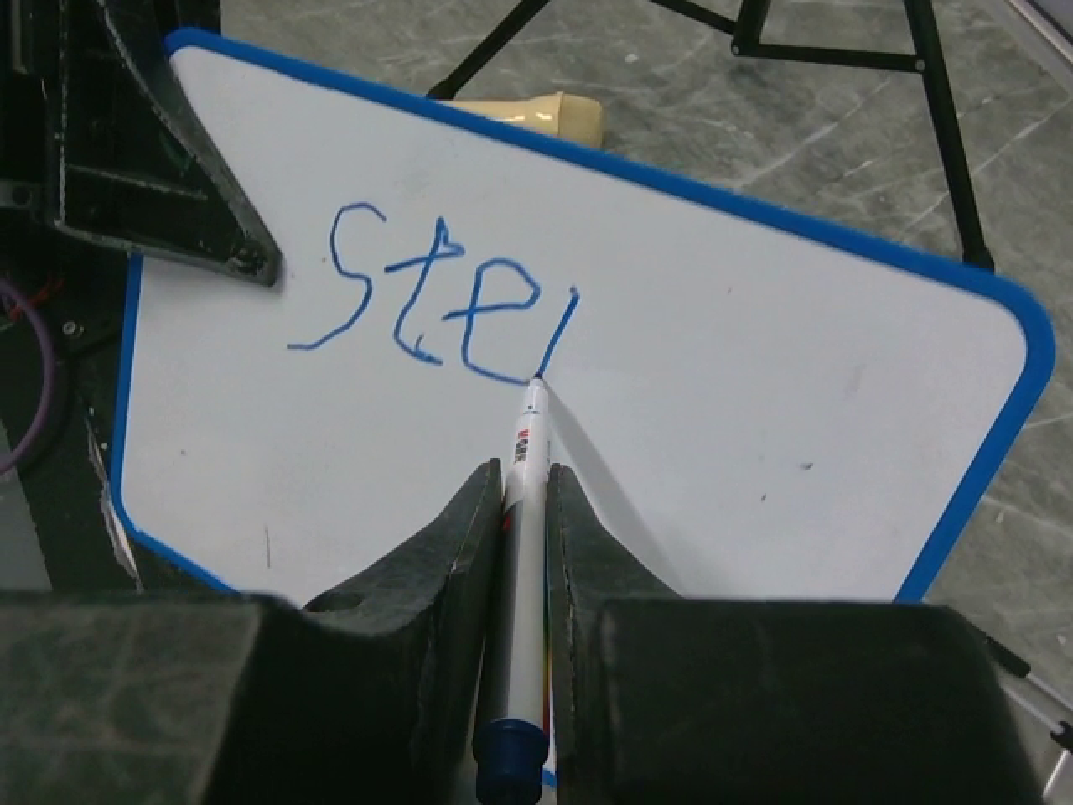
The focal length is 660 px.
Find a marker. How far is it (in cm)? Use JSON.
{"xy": [508, 737], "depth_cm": 7.9}
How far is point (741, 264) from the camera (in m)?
0.183
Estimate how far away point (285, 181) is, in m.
0.230
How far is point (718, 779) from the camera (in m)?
0.029
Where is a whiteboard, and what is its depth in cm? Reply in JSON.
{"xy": [802, 393], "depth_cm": 18.1}
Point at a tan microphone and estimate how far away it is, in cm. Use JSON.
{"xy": [564, 116], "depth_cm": 47.1}
